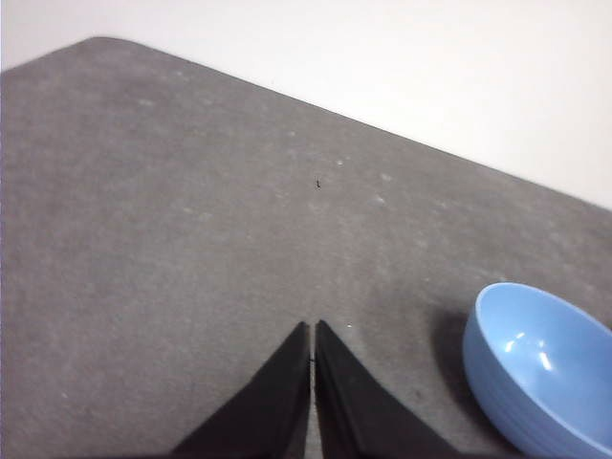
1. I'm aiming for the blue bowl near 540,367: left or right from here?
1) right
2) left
1) right
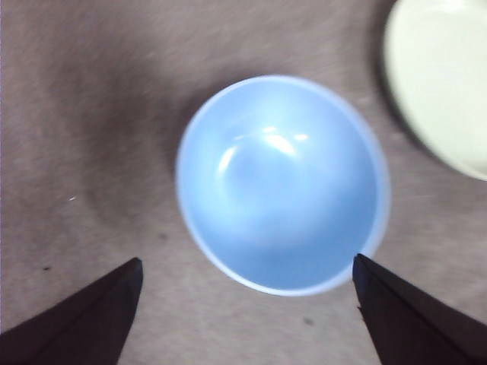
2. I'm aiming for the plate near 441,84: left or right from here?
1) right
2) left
1) right
